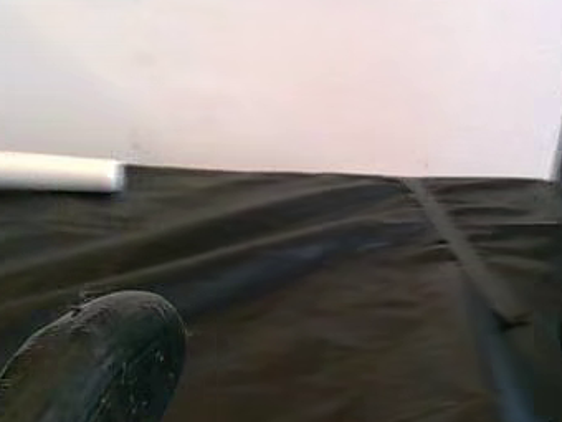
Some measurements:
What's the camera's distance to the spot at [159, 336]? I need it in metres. ~0.088 metres
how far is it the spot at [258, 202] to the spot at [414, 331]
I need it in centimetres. ~23.1 centimetres
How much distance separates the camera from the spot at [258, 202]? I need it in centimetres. ~53.8 centimetres
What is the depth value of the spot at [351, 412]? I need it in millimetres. ~262 millimetres
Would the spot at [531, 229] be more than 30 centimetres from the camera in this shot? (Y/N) Y
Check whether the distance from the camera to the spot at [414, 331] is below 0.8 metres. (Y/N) Y
